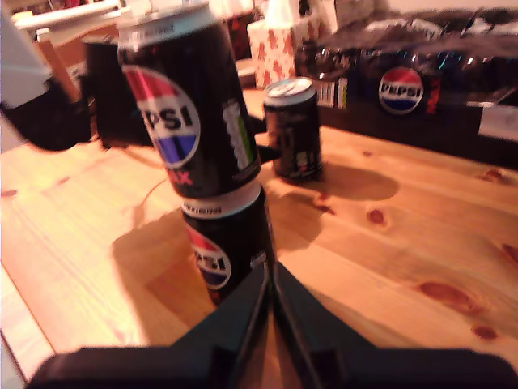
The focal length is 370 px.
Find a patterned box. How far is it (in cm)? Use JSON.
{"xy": [273, 44], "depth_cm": 71.2}
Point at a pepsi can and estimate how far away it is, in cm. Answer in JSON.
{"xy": [175, 52], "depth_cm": 19.0}
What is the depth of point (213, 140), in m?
0.218
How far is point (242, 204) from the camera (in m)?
0.251
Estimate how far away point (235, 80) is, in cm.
21.9
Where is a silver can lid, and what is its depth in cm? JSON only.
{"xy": [292, 91], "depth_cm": 40.6}
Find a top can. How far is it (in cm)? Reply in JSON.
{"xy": [154, 27], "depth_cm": 18.6}
